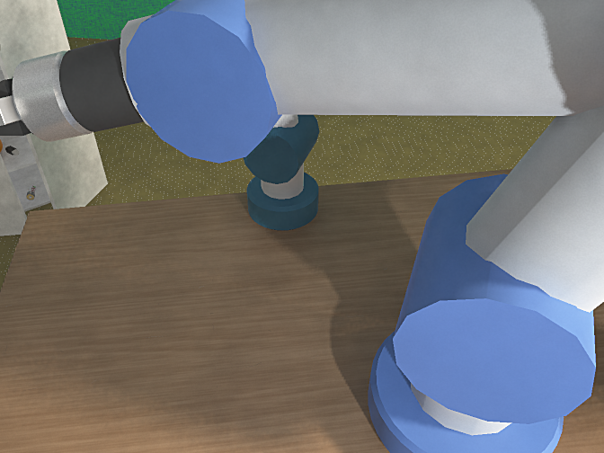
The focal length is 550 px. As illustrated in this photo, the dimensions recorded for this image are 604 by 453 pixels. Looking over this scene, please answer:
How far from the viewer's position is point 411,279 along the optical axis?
1.222 ft

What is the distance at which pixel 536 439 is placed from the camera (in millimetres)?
405

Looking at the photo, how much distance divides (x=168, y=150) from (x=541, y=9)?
193.3 centimetres

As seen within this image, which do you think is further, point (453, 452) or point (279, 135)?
point (279, 135)

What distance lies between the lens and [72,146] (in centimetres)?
168.1

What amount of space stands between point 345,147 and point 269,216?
1.51m

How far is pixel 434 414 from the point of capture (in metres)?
0.41

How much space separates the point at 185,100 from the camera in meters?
0.38

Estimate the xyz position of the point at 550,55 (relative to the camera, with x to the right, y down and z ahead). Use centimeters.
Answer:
(10.8, -7.4, 24.6)

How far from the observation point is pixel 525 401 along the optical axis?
336 millimetres

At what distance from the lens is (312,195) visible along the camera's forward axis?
0.62 meters

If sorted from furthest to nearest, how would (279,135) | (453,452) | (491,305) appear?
(279,135)
(453,452)
(491,305)

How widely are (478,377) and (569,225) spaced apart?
0.11m

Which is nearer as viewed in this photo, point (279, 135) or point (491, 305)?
point (491, 305)

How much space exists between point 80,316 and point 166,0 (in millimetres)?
2519

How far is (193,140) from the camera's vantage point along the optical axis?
395 mm

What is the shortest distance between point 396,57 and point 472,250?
121 mm

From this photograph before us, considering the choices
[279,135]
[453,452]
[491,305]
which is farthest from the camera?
[279,135]

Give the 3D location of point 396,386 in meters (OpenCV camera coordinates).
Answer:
(0.074, 0.125, 0.435)

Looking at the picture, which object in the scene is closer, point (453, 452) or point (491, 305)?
point (491, 305)

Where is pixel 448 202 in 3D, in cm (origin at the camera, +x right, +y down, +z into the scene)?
(10.2, -1.7, 38.9)

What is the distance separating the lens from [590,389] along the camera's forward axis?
0.31m

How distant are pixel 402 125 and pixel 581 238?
1.98 meters
